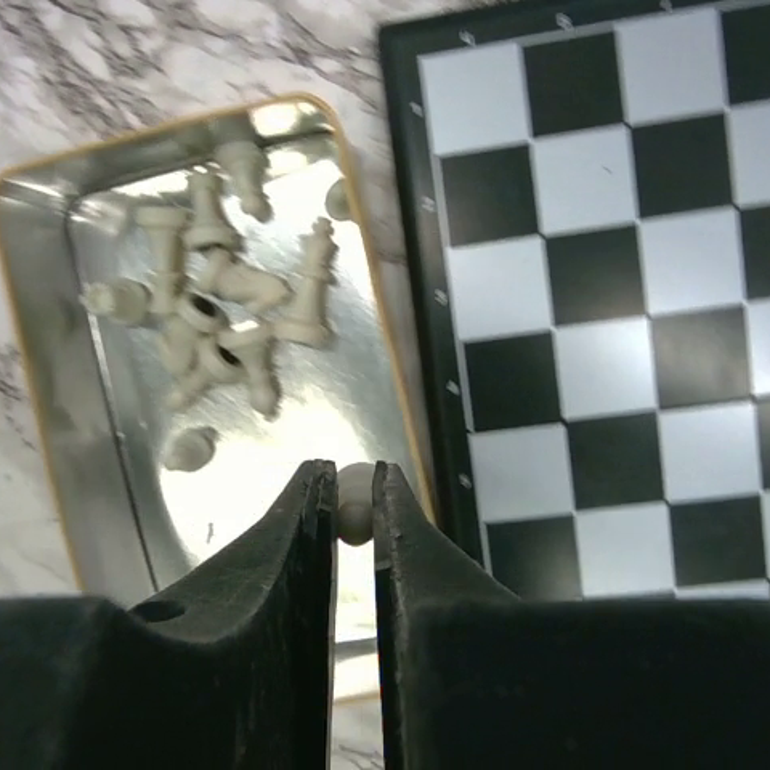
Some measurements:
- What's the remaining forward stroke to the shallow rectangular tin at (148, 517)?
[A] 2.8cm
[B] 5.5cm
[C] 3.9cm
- [B] 5.5cm
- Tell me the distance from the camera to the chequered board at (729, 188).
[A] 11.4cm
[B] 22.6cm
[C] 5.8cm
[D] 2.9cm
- [B] 22.6cm
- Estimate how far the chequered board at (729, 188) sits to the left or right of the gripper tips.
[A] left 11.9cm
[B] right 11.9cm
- [B] right 11.9cm
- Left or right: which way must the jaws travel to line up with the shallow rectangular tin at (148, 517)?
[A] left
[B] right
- [A] left
